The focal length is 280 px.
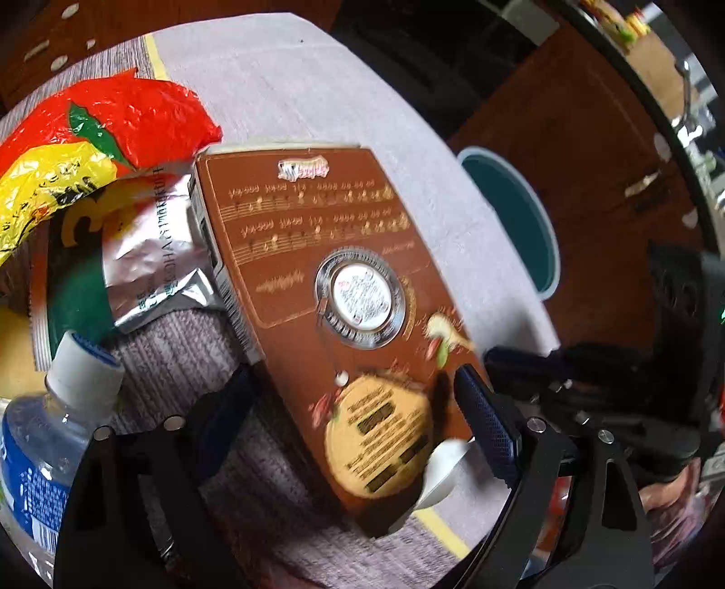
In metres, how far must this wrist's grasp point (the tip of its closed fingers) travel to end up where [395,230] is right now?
0.069

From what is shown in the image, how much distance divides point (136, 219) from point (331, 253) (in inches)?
3.88

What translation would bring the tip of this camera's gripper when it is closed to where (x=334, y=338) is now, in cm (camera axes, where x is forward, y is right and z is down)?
(-3.0, -0.7, -1.9)

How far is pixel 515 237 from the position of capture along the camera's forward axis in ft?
1.403

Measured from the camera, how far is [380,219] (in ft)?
0.432

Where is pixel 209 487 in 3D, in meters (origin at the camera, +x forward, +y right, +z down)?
(0.088, -0.064, 0.085)

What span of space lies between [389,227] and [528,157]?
1.932ft

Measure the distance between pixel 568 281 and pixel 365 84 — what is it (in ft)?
2.156

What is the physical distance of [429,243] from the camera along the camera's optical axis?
0.170m

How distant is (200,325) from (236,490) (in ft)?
0.249

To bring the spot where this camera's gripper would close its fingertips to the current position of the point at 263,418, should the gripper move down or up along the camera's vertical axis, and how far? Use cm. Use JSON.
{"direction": "down", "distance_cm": 1.9}

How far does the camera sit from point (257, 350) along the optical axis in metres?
0.086

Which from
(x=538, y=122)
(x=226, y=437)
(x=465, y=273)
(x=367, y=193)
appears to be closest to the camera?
(x=226, y=437)

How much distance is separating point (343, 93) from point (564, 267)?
65.0 centimetres

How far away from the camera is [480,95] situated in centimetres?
48.1

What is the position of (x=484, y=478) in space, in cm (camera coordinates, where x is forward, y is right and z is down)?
(13.7, 8.4, 11.9)

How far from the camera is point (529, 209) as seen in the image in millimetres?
386

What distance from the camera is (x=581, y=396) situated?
0.316 feet

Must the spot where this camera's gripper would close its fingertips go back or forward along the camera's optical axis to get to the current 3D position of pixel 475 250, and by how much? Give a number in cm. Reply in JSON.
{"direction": "forward", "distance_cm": 5.5}

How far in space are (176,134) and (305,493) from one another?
0.173 meters

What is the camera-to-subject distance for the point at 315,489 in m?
0.105

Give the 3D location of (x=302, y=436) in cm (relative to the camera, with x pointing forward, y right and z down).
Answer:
(8.2, -1.7, 4.7)

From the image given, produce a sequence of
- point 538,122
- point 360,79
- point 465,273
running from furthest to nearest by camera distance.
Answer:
1. point 538,122
2. point 360,79
3. point 465,273

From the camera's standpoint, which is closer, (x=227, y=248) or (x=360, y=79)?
(x=227, y=248)

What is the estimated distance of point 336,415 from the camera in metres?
0.090

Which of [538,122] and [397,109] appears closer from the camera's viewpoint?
[397,109]
